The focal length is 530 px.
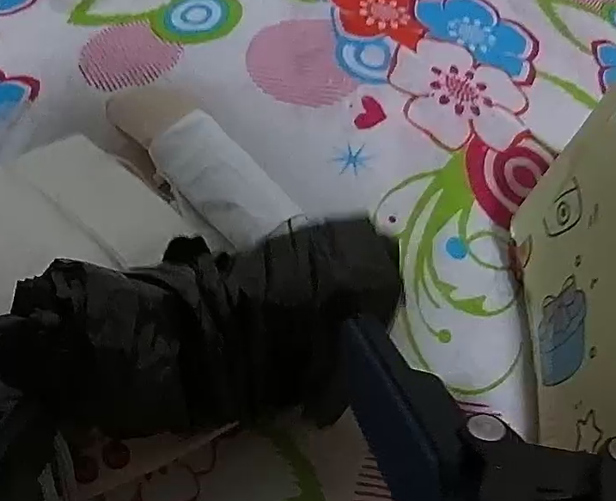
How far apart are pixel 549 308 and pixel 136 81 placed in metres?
0.195

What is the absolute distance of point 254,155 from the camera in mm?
205

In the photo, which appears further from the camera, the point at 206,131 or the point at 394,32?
the point at 394,32

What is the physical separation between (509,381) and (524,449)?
9.1 cm

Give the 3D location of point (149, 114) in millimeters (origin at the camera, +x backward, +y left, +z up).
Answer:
(-187, 59, 51)

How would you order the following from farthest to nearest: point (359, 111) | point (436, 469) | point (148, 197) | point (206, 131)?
point (359, 111), point (206, 131), point (148, 197), point (436, 469)

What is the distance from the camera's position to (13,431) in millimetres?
90

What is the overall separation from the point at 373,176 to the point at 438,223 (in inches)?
1.24

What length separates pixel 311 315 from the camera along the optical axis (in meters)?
0.123

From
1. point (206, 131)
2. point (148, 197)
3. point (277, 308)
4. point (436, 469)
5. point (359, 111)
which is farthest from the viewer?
point (359, 111)

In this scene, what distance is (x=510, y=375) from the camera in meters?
0.167

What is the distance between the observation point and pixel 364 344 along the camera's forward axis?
109 mm

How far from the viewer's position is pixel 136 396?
0.113m

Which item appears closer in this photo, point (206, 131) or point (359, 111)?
point (206, 131)

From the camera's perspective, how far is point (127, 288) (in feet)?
0.368

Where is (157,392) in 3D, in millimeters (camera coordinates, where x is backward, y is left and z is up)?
(-115, 33, -33)

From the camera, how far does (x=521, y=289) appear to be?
0.184 m

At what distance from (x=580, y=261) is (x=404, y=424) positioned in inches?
3.12

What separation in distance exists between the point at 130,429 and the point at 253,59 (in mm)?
178

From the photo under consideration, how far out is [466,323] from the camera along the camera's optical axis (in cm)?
17.6

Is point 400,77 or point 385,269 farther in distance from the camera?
point 400,77

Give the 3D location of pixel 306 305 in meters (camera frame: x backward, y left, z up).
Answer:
(-0.123, 0.000, -0.013)

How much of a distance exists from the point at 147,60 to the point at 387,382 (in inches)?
7.84
